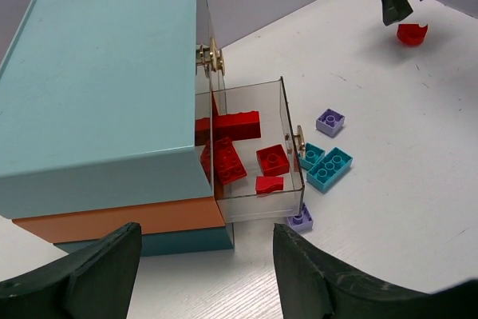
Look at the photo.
Input: Sharing only one half of the picture, right or left, which half would mostly leave out the lavender lego @ (329, 123)?
Output: Left.
Input: If the photo were a map with north at the top, would the teal lego @ (328, 171) be south of the lavender lego @ (329, 123)?
Output: Yes.
Input: Suppose a toy car drives from the lavender lego @ (329, 123) straight to the photo's right side. Does it have to cross the middle of the photo?
Output: No.
